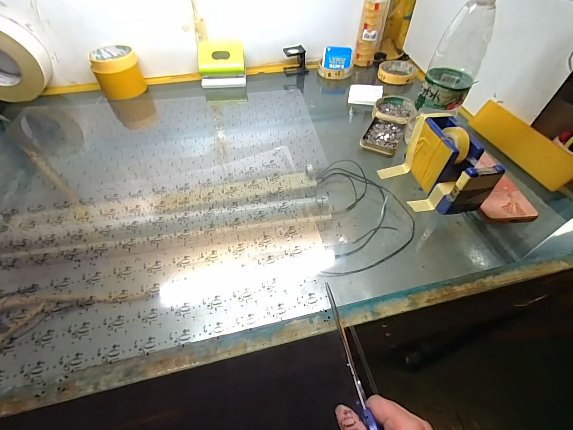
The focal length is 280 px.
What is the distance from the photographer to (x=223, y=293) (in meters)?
0.31

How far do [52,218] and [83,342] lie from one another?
19.7 centimetres

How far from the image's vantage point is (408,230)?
0.57 meters

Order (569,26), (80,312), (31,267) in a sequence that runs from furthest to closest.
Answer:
(569,26) → (31,267) → (80,312)

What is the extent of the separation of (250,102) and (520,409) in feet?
3.85

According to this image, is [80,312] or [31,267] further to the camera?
[31,267]

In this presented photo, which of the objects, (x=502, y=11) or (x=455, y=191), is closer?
(x=455, y=191)

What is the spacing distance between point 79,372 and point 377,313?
29.8 centimetres

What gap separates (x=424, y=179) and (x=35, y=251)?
20.62 inches

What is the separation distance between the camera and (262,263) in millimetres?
320

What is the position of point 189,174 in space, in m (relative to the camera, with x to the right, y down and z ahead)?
(-0.152, -0.063, 0.433)

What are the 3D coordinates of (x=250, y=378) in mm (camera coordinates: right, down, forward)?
(-72, 326, 552)

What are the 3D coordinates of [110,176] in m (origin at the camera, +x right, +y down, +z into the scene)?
(-0.273, -0.059, 0.427)

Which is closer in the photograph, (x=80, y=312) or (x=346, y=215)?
(x=80, y=312)

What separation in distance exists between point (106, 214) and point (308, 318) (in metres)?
0.30

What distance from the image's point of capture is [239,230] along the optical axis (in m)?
0.36

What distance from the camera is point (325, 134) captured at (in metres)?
0.83

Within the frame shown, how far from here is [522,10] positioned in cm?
43.3

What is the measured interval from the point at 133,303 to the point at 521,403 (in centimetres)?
114.3

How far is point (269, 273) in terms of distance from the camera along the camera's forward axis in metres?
0.31

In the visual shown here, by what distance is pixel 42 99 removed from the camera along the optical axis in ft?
2.03

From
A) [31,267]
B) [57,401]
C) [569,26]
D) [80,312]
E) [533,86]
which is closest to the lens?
[57,401]

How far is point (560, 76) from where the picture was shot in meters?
0.40
